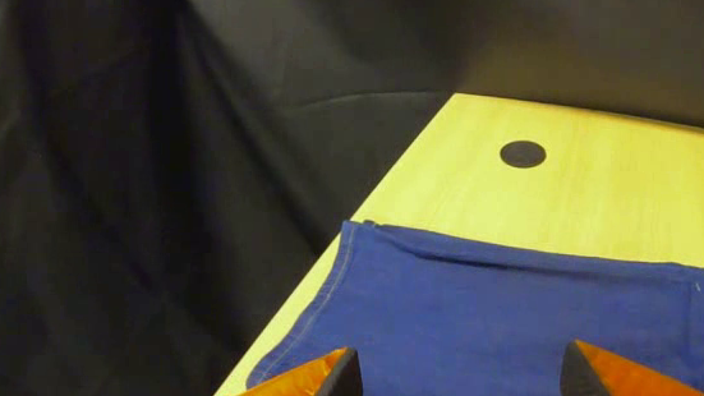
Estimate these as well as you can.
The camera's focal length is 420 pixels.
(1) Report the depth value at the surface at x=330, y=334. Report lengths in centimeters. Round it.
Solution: 29 centimeters from the camera.
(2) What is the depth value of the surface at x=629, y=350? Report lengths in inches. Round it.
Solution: About 8 inches.
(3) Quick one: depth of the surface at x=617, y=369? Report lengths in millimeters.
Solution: The camera is 96 millimeters from the surface at x=617, y=369.
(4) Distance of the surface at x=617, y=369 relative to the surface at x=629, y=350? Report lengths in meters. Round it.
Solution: approx 0.16 meters
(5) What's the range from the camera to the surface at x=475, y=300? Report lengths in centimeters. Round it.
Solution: The depth is 28 centimeters.
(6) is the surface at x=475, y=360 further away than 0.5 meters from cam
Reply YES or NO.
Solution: NO
